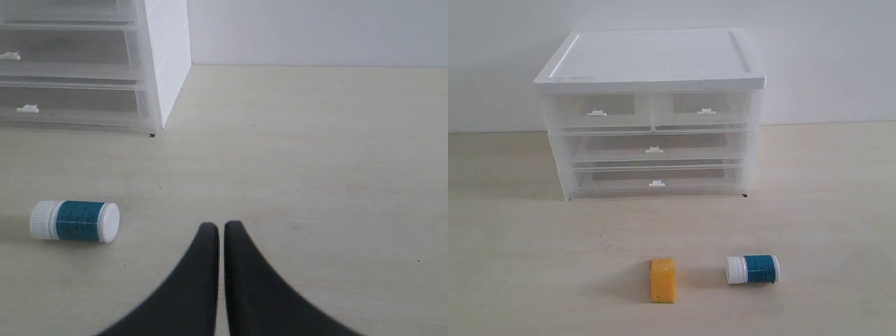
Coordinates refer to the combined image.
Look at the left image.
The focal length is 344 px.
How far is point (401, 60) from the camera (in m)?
0.615
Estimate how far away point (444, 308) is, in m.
0.270
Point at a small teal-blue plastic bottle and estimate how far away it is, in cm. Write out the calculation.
Position in the image: (74, 222)
Opposite edges: (73, 241), (75, 201)
Size in the image = √((75 − 73)² + (241 − 201)²) = 40 px
Real size ≈ 3.6 cm
Depth = focal length × real size ÷ size in the image = 344 × 3.6 ÷ 40 = 31.0 cm
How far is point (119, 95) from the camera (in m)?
0.454
